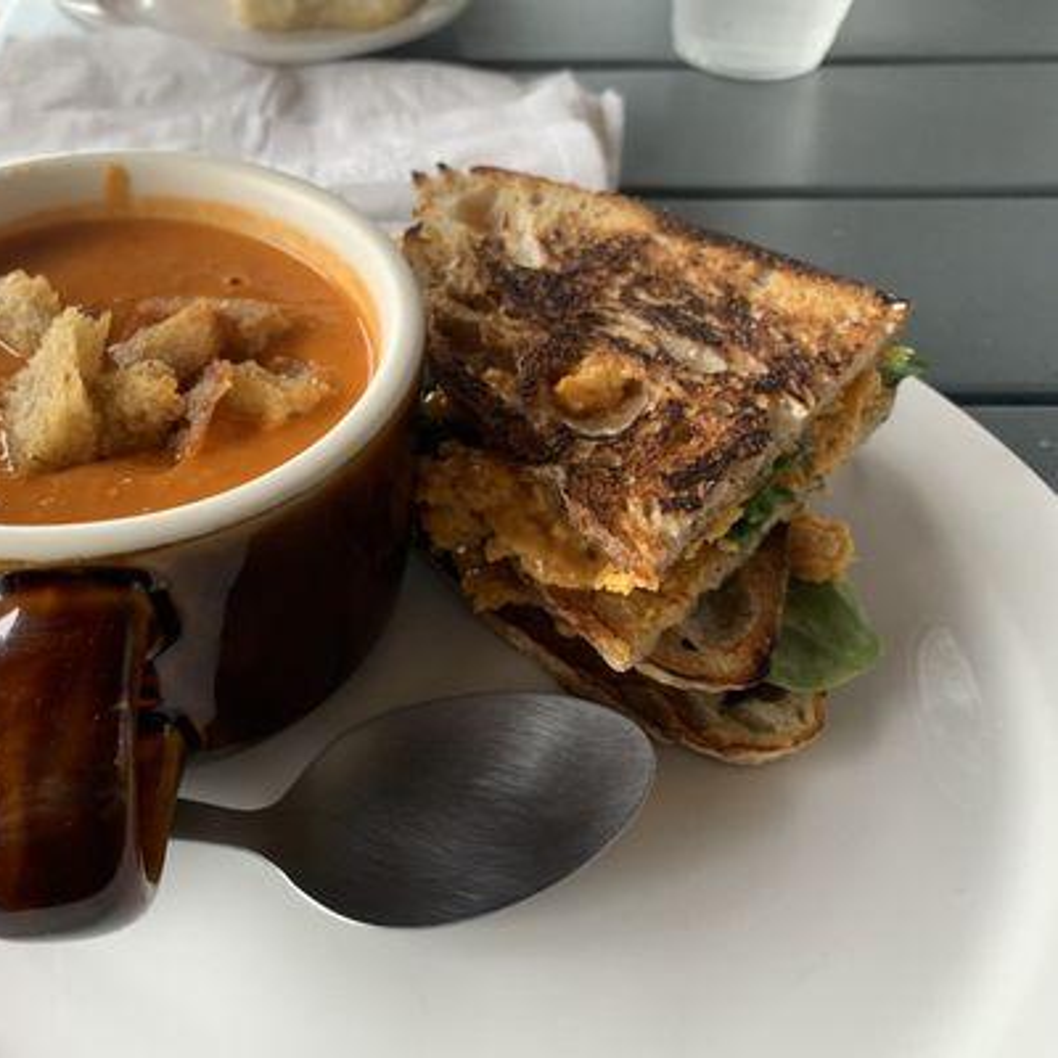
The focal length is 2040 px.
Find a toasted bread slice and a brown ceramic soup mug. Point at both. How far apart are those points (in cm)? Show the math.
Toasted bread slice: pixel (628, 350), depth ≈ 35.9 cm
Brown ceramic soup mug: pixel (96, 599), depth ≈ 28.7 cm
Gap across the image ≈ 9.4 cm
Depth gap = 35.9 − 28.7 = 7.2 cm
Distance = √(gap across the image² + depth gap²) = √(9.4² + 7.2²) = 11.8 cm
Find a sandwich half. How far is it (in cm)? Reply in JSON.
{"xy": [649, 450], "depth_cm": 34.2}
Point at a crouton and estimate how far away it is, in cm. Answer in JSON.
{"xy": [56, 398], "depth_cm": 31.4}
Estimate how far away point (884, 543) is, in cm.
36.9
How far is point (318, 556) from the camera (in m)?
0.313
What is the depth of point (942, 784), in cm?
32.7
